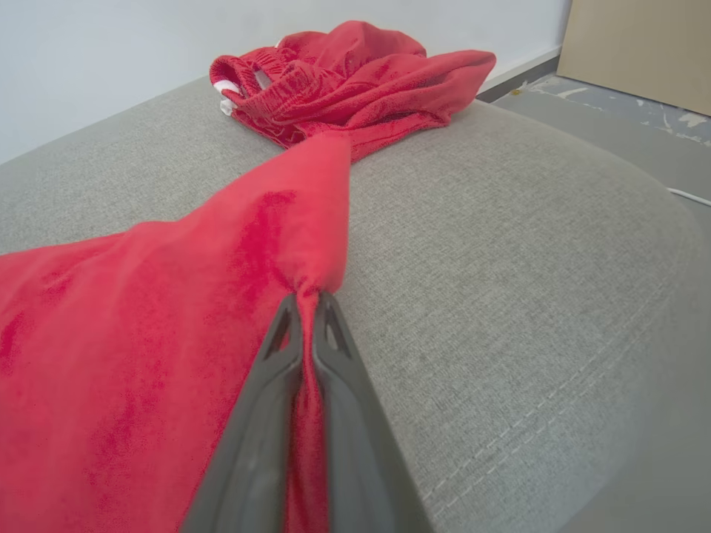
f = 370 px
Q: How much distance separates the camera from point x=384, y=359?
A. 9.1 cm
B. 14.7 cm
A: B. 14.7 cm
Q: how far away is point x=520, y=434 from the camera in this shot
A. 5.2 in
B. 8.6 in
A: A. 5.2 in
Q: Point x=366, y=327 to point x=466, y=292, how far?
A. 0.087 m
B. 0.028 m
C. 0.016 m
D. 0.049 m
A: D. 0.049 m
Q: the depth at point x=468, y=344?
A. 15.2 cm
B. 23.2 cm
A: A. 15.2 cm
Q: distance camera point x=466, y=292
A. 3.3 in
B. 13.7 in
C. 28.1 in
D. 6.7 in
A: D. 6.7 in
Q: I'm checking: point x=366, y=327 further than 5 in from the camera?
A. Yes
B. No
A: A. Yes
